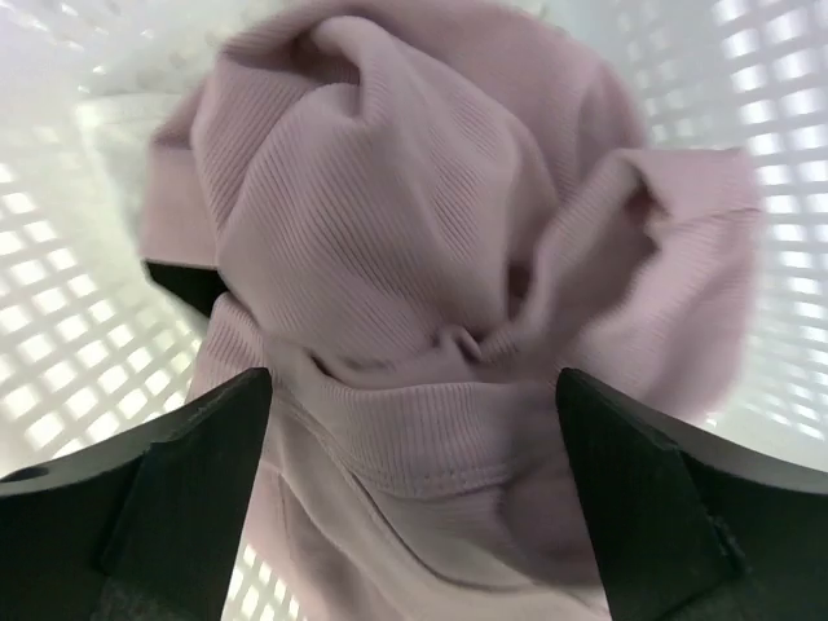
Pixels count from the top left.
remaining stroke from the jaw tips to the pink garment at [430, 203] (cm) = 1.1
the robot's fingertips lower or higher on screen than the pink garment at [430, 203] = lower
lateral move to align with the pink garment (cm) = right: 0.4
